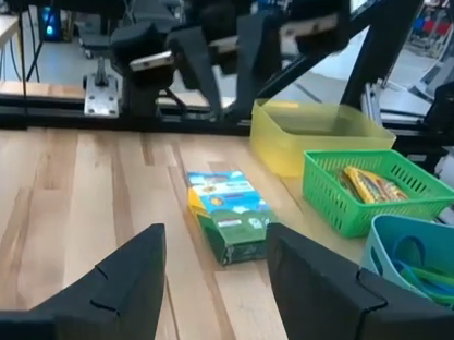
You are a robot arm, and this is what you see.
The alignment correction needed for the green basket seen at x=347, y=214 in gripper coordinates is 16.0 cm to the right and 11.3 cm down.
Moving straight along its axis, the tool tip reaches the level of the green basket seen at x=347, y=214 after 24.2 cm.
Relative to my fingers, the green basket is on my right.
